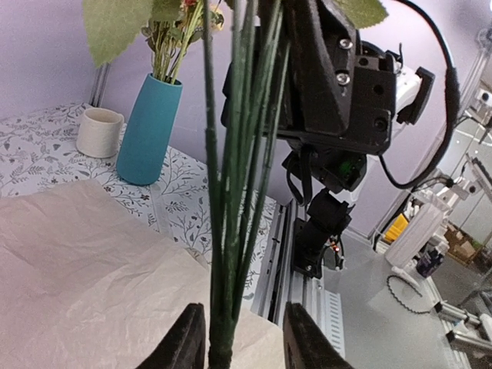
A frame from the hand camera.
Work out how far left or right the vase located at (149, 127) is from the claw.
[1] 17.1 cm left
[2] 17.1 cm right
1
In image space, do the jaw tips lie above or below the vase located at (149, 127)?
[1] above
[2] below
2
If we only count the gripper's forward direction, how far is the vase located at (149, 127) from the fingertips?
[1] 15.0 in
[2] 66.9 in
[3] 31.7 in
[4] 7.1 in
1
